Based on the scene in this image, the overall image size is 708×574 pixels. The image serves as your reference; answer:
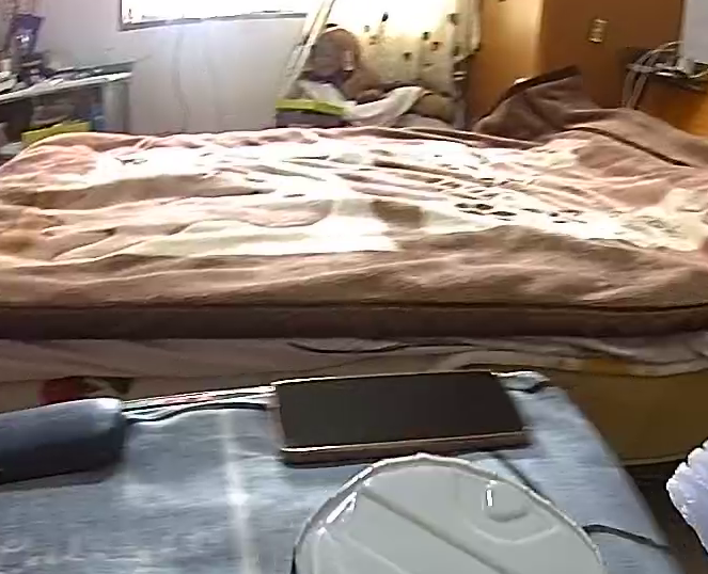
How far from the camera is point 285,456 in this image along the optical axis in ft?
1.214

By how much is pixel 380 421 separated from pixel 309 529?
310mm

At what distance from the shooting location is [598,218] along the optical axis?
1.263 metres

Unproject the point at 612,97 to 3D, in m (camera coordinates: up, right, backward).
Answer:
(0.704, 0.861, -2.122)

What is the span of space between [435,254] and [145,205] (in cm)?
57.1

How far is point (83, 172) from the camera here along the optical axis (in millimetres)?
1478

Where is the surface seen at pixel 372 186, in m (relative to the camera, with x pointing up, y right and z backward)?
(0.209, 0.034, -1.349)

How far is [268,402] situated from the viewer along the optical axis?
0.419 meters

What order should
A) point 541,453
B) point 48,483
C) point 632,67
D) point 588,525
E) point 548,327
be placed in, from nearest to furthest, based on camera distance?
point 588,525
point 48,483
point 541,453
point 548,327
point 632,67

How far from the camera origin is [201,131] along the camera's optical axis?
9.054 ft

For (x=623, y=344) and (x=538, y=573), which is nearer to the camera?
(x=538, y=573)

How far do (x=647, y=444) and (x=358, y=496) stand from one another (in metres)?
0.832

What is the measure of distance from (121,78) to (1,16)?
69.2cm

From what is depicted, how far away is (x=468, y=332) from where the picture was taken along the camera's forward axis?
29.72 inches

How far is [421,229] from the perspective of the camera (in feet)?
3.414

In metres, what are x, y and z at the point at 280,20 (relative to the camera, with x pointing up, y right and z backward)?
(1.155, -0.326, -2.653)

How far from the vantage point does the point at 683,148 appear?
1.590 meters

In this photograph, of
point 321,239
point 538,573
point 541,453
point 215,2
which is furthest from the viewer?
point 215,2

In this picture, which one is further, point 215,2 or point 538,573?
point 215,2

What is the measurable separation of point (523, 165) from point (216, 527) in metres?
1.504

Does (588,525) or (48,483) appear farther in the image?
(48,483)

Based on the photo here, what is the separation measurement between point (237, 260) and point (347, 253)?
0.497ft

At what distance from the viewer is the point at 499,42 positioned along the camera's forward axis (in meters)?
2.416
